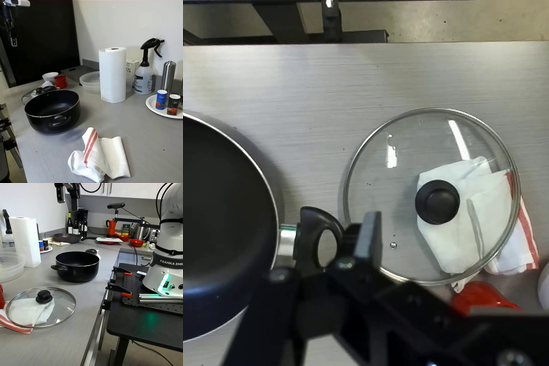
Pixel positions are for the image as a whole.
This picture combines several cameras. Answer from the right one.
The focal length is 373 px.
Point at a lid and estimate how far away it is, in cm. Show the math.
Pixel: (391, 188)
Opposite edges: (383, 124), (484, 264)
Size in pixels = sqrt((484 - 383)^2 + (264 - 124)^2) = 173 px
Real size ≈ 24.4 cm
Depth = focal length * real size / size in pixels = 373 * 24.4 / 173 = 52.6 cm
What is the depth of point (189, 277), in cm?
48.1
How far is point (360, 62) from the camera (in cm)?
48.1
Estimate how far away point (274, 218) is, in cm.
47.6
